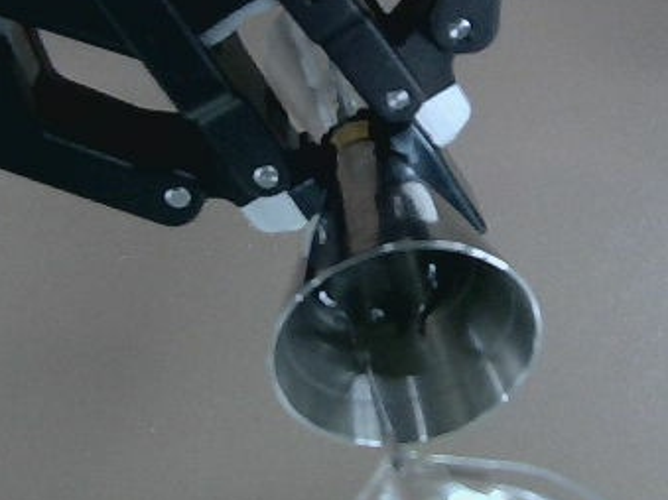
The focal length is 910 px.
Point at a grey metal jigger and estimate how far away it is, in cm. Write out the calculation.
Location: (410, 327)
Endpoints: (307, 267), (538, 334)
Size in pixels = sqrt((538 - 307)^2 + (334 - 267)^2) = 241 px
Physical size ≈ 4.3 cm
Depth = focal length * physical size / size in pixels = 910 * 4.3 / 241 = 16.2 cm
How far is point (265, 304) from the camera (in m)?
0.407
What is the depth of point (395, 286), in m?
0.177
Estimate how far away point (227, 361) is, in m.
0.410
